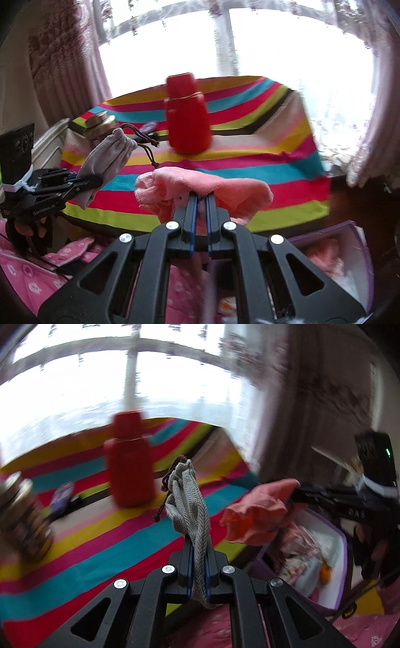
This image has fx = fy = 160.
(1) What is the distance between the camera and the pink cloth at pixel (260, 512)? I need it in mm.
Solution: 160 mm.
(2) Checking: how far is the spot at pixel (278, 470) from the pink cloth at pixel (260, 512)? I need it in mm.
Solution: 1440 mm.
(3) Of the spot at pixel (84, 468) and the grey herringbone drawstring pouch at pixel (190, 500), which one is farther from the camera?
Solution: The spot at pixel (84, 468).
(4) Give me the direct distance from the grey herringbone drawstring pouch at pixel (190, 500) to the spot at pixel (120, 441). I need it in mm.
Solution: 280 mm.
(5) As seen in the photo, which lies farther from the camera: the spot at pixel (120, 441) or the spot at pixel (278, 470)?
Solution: The spot at pixel (278, 470).
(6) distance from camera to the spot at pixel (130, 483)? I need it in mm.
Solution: 346 mm.
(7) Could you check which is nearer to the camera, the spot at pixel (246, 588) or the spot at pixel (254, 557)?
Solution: The spot at pixel (246, 588).
